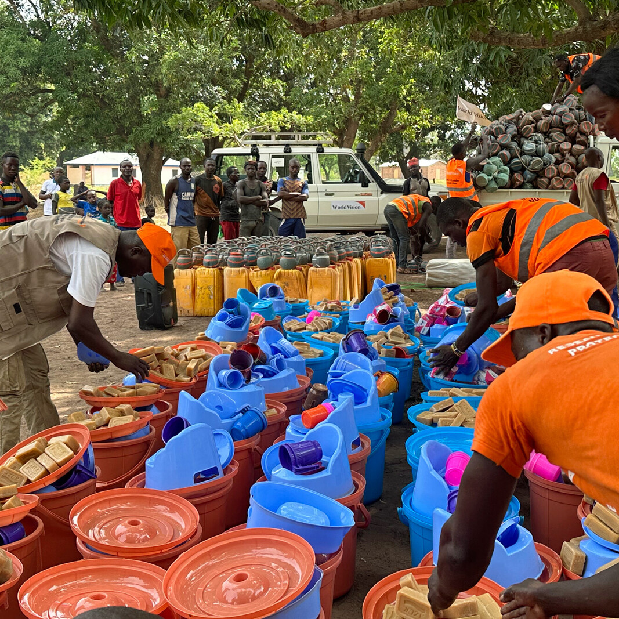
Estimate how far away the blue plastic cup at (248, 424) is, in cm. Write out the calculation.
Edge pixels: (230, 433), (264, 413)
True size ≈ 19.0 cm
Size in the image = √((264 - 230)² + (433 - 413)²) = 39 px
Focal length ≈ 700 px
Distance = focal length · true size / size in the image = 700 · 19.0 / 39 = 341.0 cm
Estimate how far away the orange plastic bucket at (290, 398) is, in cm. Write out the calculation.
Edge pixels: (271, 399), (306, 376)
True size ≈ 24.7 cm
Size in the image = √((306 - 271)² + (399 - 376)²) = 42 px
Distance = focal length · true size / size in the image = 700 · 24.7 / 42 = 411.7 cm
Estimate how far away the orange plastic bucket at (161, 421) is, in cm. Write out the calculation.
Edge pixels: (169, 402), (151, 454)
True size ≈ 28.2 cm
Size in the image = √((169 - 151)² + (454 - 402)²) = 55 px
Distance = focal length · true size / size in the image = 700 · 28.2 / 55 = 358.9 cm
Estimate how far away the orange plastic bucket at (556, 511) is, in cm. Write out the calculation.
Edge pixels: (557, 482), (557, 552)
True size ≈ 29.8 cm
Size in the image = 552 - 482 = 70 px
Distance = focal length · true size / size in the image = 700 · 29.8 / 70 = 298.0 cm
